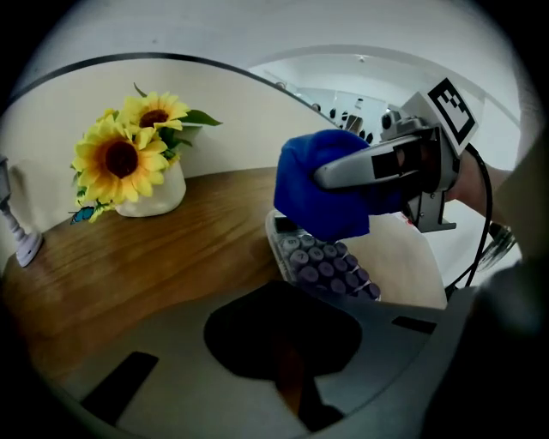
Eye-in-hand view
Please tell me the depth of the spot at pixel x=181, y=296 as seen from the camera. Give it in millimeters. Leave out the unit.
93
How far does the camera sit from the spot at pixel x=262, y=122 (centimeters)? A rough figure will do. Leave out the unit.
33
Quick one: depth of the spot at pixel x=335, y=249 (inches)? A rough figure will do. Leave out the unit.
6
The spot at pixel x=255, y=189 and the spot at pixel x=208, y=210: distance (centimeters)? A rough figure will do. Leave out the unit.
13
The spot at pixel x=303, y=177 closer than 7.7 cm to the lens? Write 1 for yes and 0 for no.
0
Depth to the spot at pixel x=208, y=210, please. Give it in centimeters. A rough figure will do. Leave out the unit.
20
